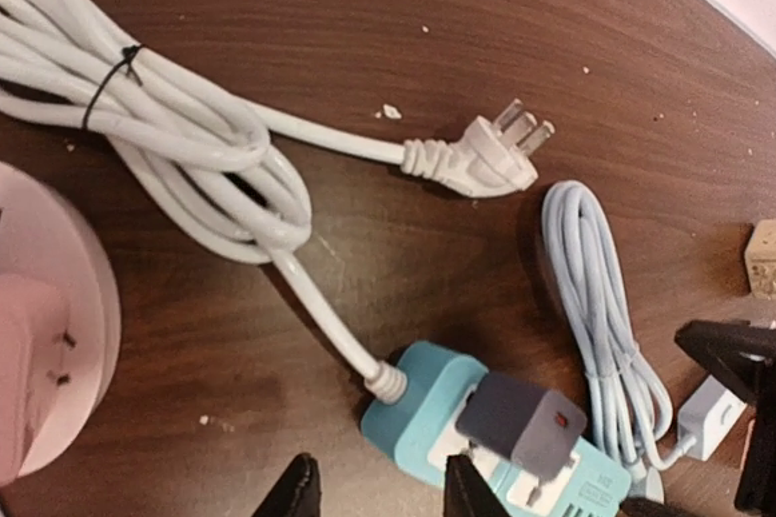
**Question:** Does the straight-line distance between the gripper's fingertips and the plug exceed 3.8 inches? Answer yes or no.
**Answer:** no

**Question:** Determine whether the gripper fingers lie to the left or right of the strip in image coordinates.
**Answer:** left

